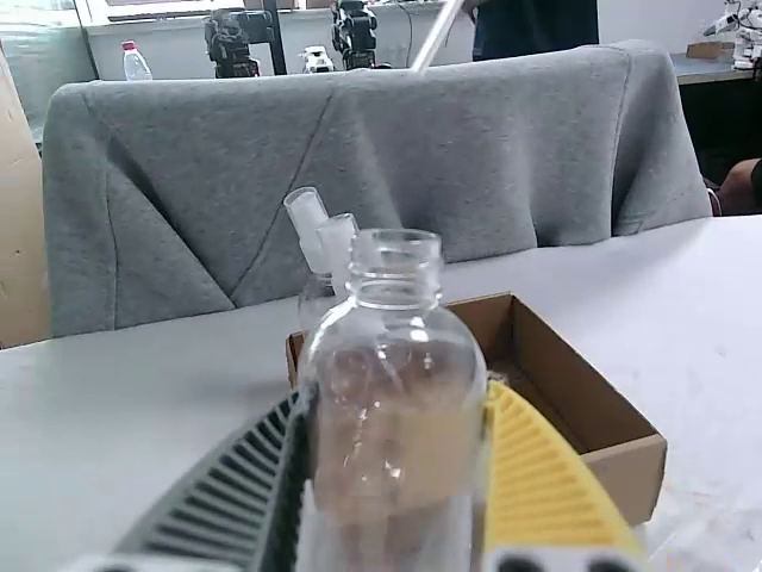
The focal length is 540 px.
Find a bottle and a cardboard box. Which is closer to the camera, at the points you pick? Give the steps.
Bottle: pixel (136, 68), depth ~ 134.3 cm
Cardboard box: pixel (620, 446), depth ~ 23.0 cm
Depths: 23.0 < 134.3
Answer: cardboard box
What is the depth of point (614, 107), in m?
0.418
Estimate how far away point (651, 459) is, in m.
0.233
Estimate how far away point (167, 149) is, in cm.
36.4
